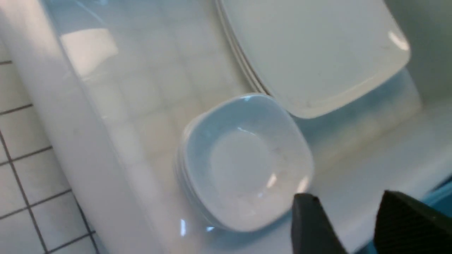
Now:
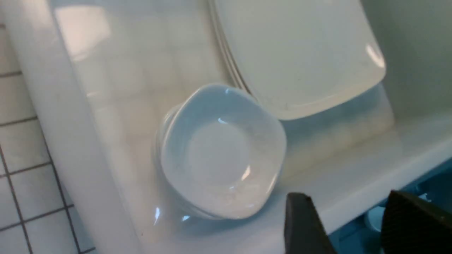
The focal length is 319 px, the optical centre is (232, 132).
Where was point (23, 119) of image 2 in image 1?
[39, 150]
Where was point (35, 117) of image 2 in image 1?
[50, 147]
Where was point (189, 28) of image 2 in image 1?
[197, 34]
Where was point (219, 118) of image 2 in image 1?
[238, 127]
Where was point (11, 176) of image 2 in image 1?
[32, 208]
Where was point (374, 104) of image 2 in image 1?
[400, 90]
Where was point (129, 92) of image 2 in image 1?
[143, 109]
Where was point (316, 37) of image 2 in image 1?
[330, 26]
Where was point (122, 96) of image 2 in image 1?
[136, 113]
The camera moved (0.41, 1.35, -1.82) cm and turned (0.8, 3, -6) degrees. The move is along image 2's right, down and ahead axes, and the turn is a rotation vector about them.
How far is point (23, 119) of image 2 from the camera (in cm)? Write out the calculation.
Match in image 1: (39, 150)
Lens distortion: small
With the camera's turn undone = (39, 150) rotated by (-0.8, -3, 6) degrees = (14, 133)
Parallax in y = 133 − 119 = 14 px
Pixels from centre = 133 − 132 = 1 px
Depth = (focal length × move down − pixels from centre × move ahead) / parallax = (319 × 1.35 − 1 × (-1.82)) / 14 = (430.65 − (-1.82)) / 14 = 432.47 / 14 = 30.9 cm
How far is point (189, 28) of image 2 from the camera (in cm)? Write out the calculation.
Match in image 1: (197, 34)
Lens distortion: small
With the camera's turn undone = (197, 34) rotated by (-0.8, -3, 6) degrees = (190, 34)
Parallax in y = 34 − 28 = 6 px, too small to triangulate
Estimated depth ≈ 40.0 cm
